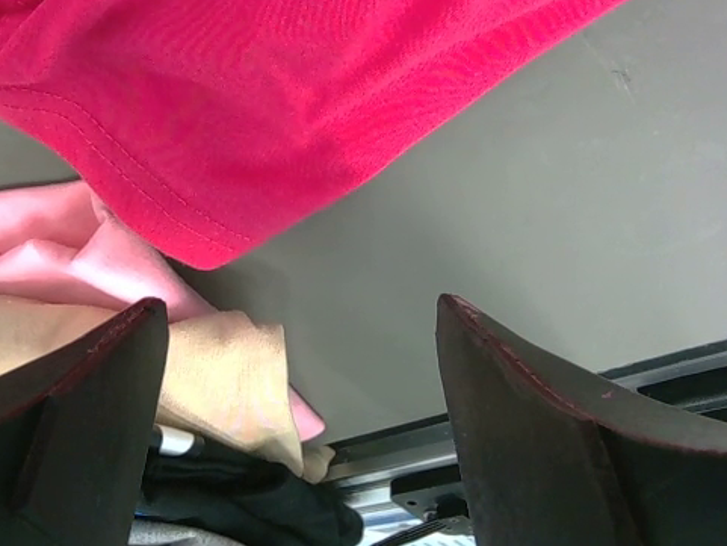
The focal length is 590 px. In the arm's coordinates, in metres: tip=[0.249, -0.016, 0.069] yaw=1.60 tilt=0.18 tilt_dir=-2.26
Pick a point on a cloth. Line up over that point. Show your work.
Cloth: at (238, 41)
Spot straight below the gripper: (319, 201)
Gap right in the picture ≈ -0.018 m
Gap up in the picture ≈ 0.054 m
Picture right, in the arm's axes = (cos(yaw), sin(yaw)) = (cos(1.60), sin(1.60)) = (-0.029, 1.000)
Picture up, in the arm's axes = (-sin(yaw), cos(yaw)) = (-1.000, -0.029)
Move = gap right × picture right + gap up × picture up = -0.018 × (-0.029, 1.000) + 0.054 × (-1.000, -0.029) = (-0.053, -0.020) m
Target = tip + move = (0.249, -0.016) + (-0.053, -0.020) = (0.196, -0.036) m
Distance to move = √((-0.053)² + (-0.020)²) = 0.057 m
Lined up to begin with (within 0.02 m)? 0.057 ≥ 0.02, so no
